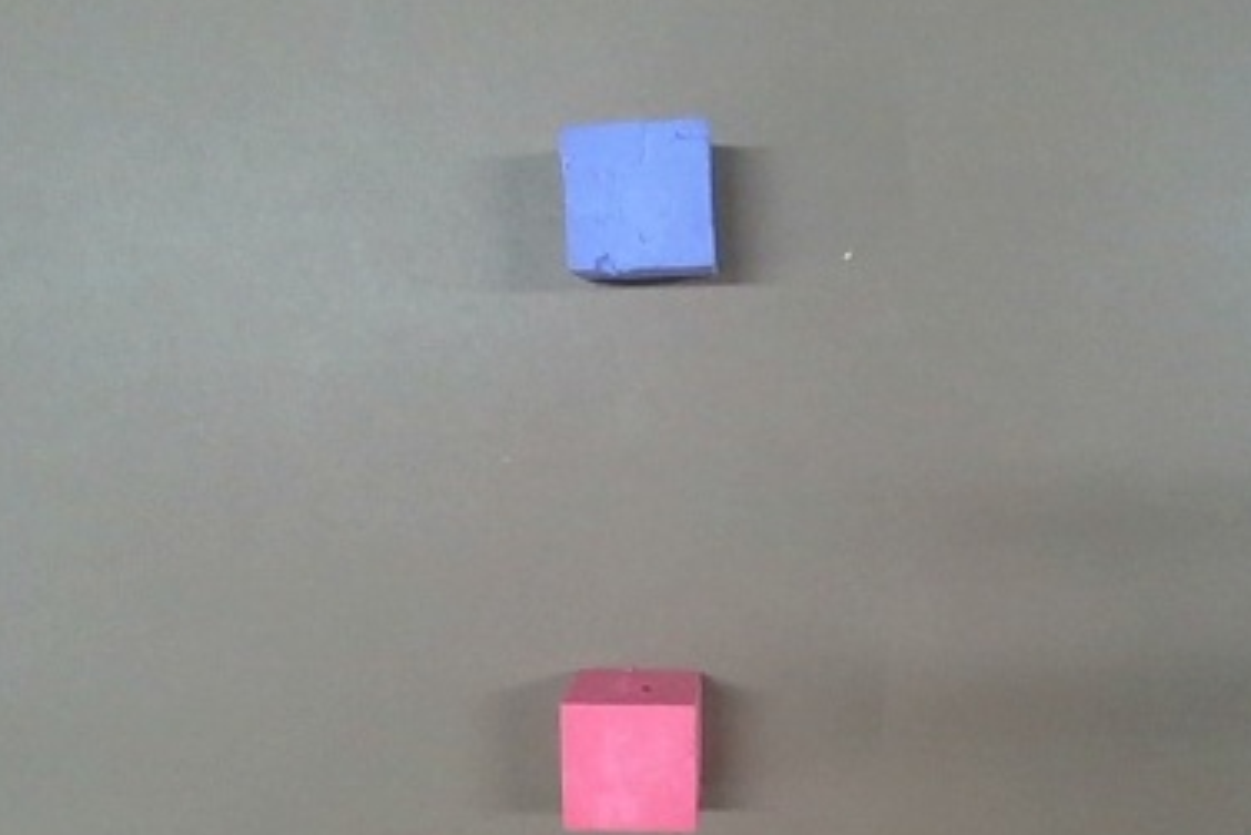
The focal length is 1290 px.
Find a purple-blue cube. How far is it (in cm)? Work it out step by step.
Location: (640, 207)
Endpoints: (635, 122), (645, 282)
Size in the image = √((645 − 635)² + (282 − 122)²) = 160 px
Real size ≈ 6.4 cm
Depth = focal length × real size / size in the image = 1290 × 6.4 / 160 = 51.6 cm
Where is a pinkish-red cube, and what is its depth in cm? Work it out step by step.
Location: (633, 746)
Endpoints: (632, 670), (632, 833)
Size in the image = 833 − 670 = 163 px
Real size ≈ 7.5 cm
Depth = focal length × real size / size in the image = 1290 × 7.5 / 163 = 59.4 cm
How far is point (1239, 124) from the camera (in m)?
0.574
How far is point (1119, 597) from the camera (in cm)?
61.4
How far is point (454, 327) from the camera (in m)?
0.596
